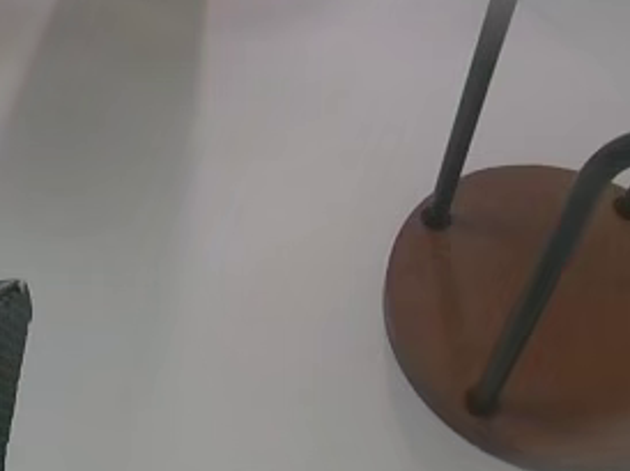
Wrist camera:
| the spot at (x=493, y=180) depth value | 29 centimetres. |
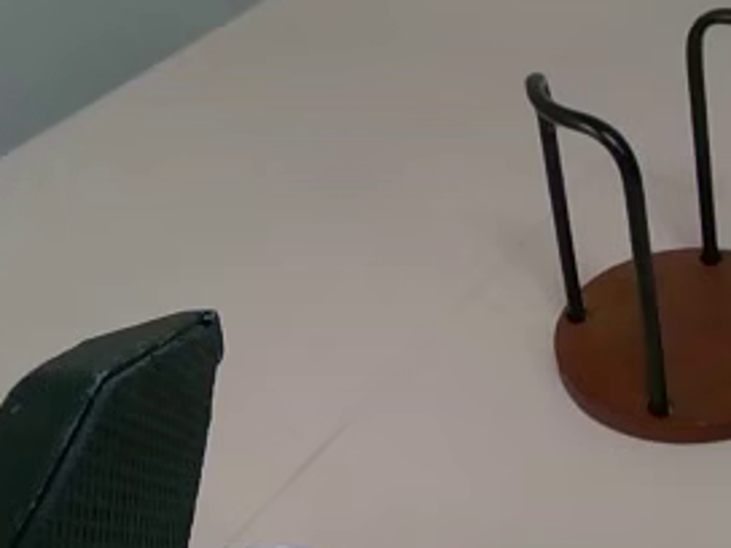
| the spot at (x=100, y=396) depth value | 8 centimetres. |
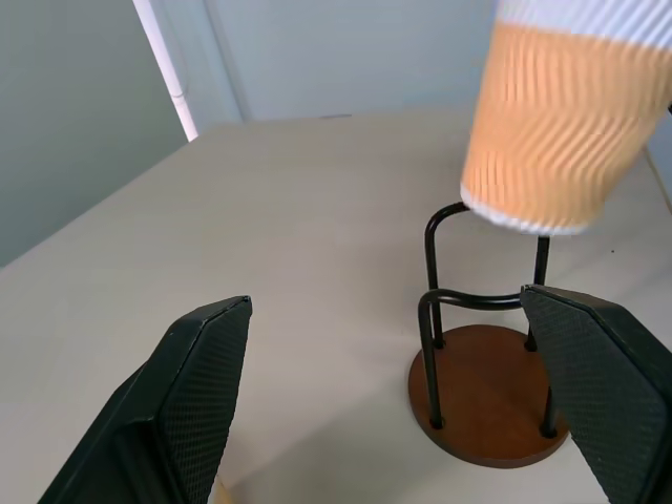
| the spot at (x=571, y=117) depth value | 15 centimetres. |
